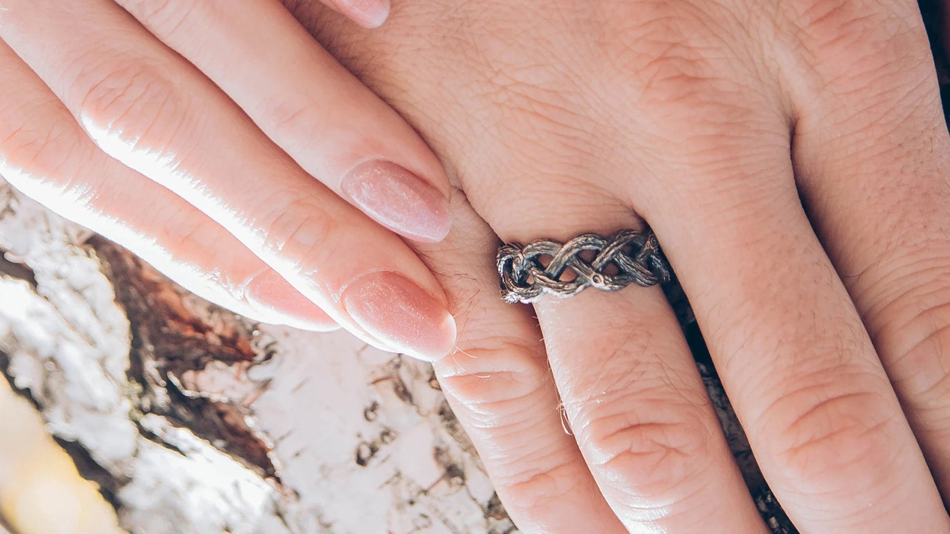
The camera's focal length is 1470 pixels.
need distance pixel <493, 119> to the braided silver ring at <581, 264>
0.023 m.

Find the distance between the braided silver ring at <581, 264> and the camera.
0.195 m.

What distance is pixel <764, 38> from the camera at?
0.189 m.

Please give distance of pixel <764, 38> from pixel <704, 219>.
0.025 m.

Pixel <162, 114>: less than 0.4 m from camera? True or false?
True.

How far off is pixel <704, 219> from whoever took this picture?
0.190 m.

